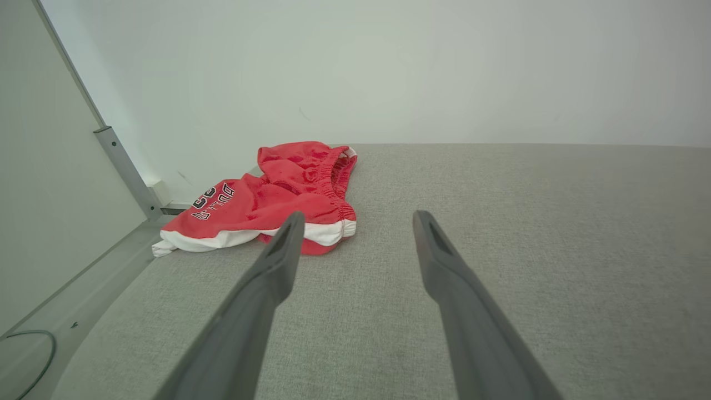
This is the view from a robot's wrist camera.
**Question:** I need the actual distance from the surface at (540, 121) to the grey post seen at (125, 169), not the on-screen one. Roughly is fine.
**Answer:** roughly 1104 mm

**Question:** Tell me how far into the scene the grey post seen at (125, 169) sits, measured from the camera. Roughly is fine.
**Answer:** roughly 779 mm

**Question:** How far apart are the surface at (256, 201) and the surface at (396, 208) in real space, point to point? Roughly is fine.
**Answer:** roughly 164 mm

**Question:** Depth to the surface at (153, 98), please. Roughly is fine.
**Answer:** roughly 741 mm

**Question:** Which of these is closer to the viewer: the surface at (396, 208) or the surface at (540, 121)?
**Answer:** the surface at (396, 208)

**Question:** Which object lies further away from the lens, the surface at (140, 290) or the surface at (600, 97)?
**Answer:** the surface at (600, 97)

